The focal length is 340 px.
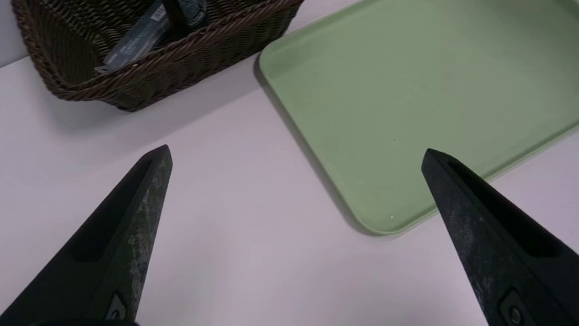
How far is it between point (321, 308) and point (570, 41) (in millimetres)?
430

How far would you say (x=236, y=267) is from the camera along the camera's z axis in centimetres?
33.4

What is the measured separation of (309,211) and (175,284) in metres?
0.153

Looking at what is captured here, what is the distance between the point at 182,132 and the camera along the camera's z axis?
394 millimetres

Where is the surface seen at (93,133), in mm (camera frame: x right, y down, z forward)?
(-238, -36, 396)

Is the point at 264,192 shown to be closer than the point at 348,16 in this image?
Yes

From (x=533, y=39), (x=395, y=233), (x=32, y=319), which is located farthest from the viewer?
(x=533, y=39)

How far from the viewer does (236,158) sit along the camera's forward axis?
0.379m

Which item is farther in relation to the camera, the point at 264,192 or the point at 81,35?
the point at 81,35

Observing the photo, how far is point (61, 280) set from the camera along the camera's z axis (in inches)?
2.58

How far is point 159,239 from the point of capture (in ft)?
1.134

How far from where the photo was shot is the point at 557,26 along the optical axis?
17.03 inches

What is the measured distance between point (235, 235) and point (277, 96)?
0.167 meters

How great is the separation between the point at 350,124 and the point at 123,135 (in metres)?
0.268

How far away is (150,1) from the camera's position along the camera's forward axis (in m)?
0.440

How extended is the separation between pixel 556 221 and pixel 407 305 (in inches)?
6.79

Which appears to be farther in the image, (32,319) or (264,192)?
(264,192)

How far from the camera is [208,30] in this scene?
1.048ft

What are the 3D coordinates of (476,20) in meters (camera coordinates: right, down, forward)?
(0.236, -0.179, 0.440)

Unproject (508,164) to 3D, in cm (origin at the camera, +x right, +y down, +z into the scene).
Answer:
(23.1, 0.1, 36.7)

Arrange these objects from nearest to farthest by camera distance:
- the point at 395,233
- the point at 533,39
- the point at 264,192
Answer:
the point at 395,233, the point at 264,192, the point at 533,39

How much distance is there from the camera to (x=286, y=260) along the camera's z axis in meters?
0.336

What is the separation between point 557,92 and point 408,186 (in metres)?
0.210
